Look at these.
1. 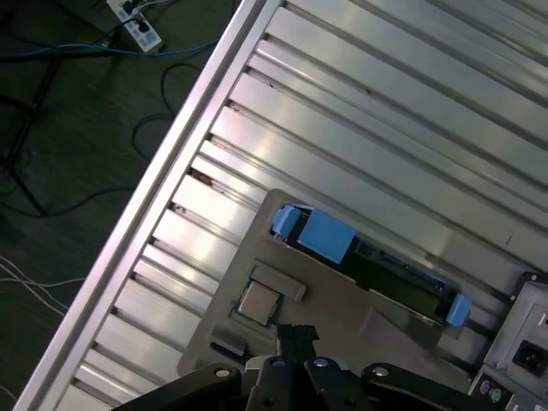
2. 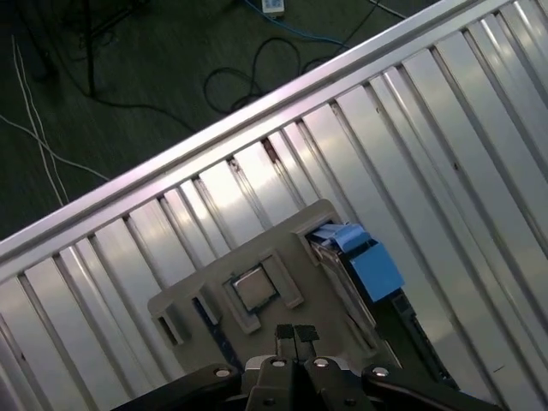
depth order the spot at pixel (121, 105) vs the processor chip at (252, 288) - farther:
The spot at pixel (121, 105)
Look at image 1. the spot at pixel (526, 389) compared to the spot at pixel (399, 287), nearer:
The spot at pixel (399, 287)
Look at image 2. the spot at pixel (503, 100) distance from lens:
35.1 cm
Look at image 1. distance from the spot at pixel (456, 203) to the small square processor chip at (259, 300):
22.3 cm
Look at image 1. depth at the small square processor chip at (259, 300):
32.3 cm
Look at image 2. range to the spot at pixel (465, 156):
34.8 cm
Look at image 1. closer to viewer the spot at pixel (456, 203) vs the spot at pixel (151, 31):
The spot at pixel (456, 203)
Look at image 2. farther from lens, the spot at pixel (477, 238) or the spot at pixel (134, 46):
The spot at pixel (134, 46)
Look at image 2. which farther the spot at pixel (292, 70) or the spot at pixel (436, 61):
The spot at pixel (292, 70)
